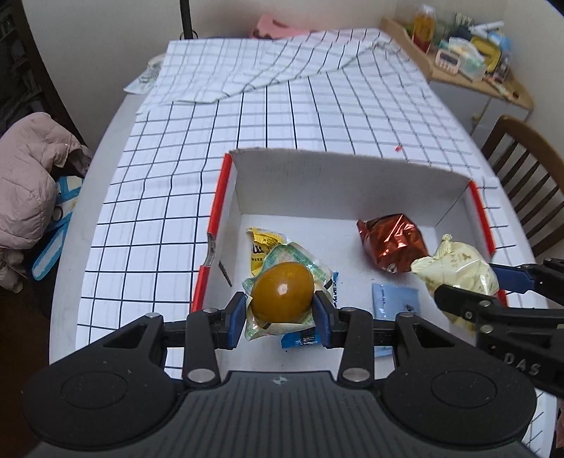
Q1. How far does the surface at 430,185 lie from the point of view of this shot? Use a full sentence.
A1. Looking through the camera, the surface at 430,185 is about 26.7 centimetres away.

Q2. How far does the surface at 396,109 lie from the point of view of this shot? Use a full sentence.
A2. Looking through the camera, the surface at 396,109 is about 47.8 centimetres away.

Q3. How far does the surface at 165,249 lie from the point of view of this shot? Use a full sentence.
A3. Looking through the camera, the surface at 165,249 is about 31.9 centimetres away.

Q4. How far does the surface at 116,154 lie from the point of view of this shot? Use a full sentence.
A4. Looking through the camera, the surface at 116,154 is about 41.0 centimetres away.

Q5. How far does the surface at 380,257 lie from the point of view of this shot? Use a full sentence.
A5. Looking through the camera, the surface at 380,257 is about 27.6 centimetres away.

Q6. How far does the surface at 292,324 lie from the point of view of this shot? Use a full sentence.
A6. Looking through the camera, the surface at 292,324 is about 14.3 centimetres away.

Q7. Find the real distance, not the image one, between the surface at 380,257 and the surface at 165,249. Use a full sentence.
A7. The distance separating the surface at 380,257 and the surface at 165,249 is roughly 26.1 centimetres.

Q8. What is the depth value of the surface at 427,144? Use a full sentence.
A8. From the lens, the surface at 427,144 is about 42.7 centimetres away.

